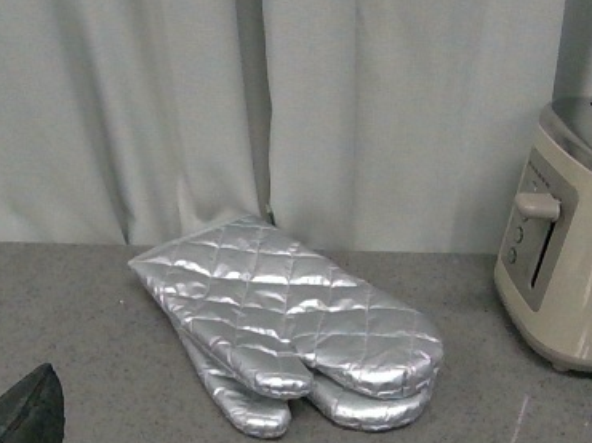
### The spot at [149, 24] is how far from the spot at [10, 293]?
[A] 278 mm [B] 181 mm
[A] 278 mm

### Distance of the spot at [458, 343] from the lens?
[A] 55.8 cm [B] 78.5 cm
[A] 55.8 cm

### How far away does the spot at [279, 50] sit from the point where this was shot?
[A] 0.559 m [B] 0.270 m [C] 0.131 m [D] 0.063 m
[A] 0.559 m

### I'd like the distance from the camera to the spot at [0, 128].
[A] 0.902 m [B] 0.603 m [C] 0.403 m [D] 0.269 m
[B] 0.603 m

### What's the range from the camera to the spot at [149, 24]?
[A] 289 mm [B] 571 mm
[B] 571 mm

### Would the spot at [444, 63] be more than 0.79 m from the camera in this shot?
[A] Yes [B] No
[B] No

